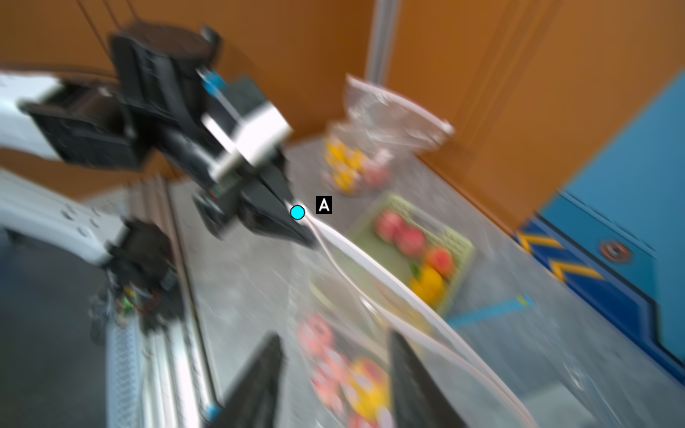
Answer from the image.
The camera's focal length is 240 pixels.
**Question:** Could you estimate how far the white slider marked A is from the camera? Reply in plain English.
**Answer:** Estimated at 22.1 cm.

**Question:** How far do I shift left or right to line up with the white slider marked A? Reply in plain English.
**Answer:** Roughly 3.6 cm to the left.

